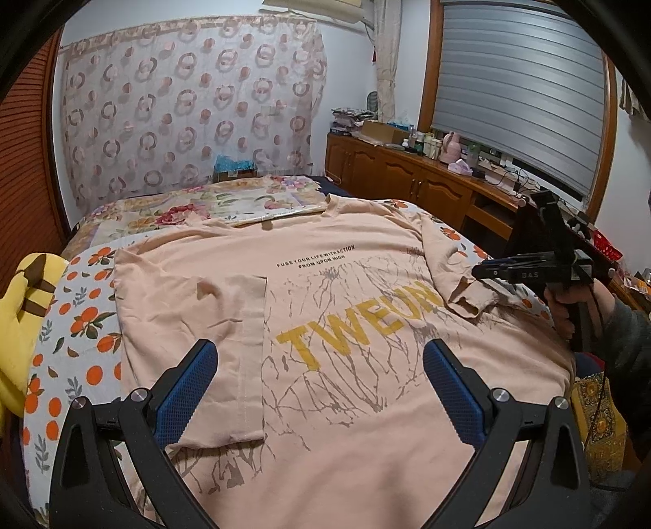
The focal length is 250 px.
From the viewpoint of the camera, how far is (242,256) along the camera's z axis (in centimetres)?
30.3

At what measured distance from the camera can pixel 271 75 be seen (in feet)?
5.116

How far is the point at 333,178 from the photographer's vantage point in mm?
2276

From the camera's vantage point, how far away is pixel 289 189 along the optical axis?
1298 mm

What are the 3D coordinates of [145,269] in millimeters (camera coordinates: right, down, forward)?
(-207, -5, 247)

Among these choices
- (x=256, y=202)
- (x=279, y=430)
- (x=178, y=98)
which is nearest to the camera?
(x=279, y=430)

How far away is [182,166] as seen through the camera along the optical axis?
1668mm

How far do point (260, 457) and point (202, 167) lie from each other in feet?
6.943

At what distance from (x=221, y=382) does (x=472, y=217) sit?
141.4cm

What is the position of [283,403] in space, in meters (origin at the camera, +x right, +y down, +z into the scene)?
(-0.026, 0.093, 0.164)

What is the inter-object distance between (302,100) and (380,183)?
102.5 cm

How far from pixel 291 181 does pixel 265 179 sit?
0.532 feet

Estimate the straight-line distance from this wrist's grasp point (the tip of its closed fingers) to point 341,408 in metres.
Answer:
0.074

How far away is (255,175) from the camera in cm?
179.8

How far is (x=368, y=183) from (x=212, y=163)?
1.271 m

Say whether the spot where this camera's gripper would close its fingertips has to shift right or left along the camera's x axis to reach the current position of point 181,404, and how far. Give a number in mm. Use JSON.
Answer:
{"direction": "left", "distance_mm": 48}

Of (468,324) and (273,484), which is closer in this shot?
(273,484)

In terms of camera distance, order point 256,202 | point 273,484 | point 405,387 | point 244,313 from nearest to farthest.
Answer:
1. point 273,484
2. point 405,387
3. point 244,313
4. point 256,202

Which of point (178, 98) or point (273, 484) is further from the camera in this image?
point (178, 98)

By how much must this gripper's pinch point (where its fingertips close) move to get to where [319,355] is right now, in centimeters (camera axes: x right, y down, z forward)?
(0.0, 3.3, 7.1)

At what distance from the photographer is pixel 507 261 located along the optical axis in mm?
283

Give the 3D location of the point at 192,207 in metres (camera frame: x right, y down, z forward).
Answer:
(-0.589, -0.305, 1.030)

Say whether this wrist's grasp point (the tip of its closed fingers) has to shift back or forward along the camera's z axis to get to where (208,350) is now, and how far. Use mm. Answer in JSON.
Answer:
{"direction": "back", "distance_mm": 33}

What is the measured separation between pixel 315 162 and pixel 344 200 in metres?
2.051

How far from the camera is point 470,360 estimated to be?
7.82 inches

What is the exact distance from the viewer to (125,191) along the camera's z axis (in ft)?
4.889
